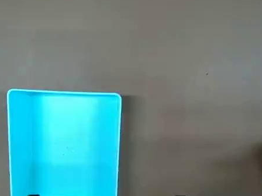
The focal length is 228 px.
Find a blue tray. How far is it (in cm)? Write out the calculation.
Location: (64, 151)
Endpoints: (9, 158), (118, 163)
Size in pixels = √((118 - 9)² + (163 - 158)²) = 109 px
Actual size ≈ 26.2 cm
Distance = focal length × actual size / size in pixels = 228 × 26.2 / 109 = 54.8 cm
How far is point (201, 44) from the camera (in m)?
0.549
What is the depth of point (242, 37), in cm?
54.6
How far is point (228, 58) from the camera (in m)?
0.554
